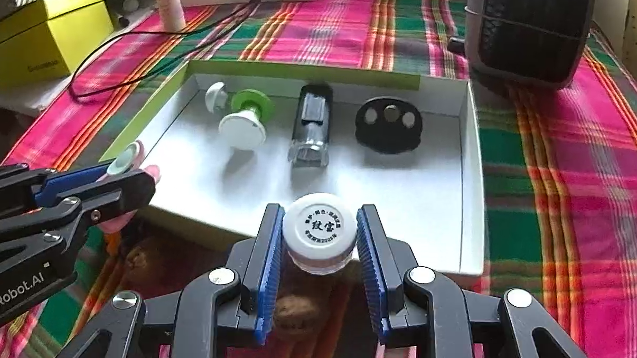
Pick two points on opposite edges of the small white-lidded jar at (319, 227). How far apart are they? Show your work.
Physical span ≈ 3.0 cm
Endpoints: (319, 192), (319, 275)
Apparent span = 275 − 192 = 83 px
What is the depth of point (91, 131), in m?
0.28
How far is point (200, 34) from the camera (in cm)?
40.2
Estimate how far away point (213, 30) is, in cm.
40.2
